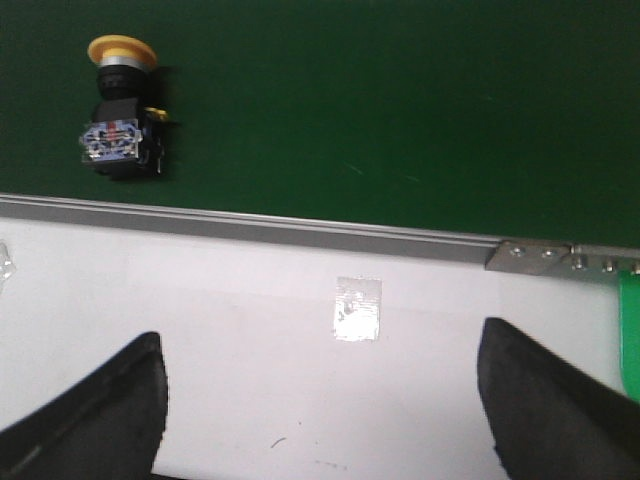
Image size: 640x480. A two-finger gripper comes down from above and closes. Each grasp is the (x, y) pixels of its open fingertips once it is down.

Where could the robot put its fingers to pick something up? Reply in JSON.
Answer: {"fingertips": [[84, 128], [185, 100]]}

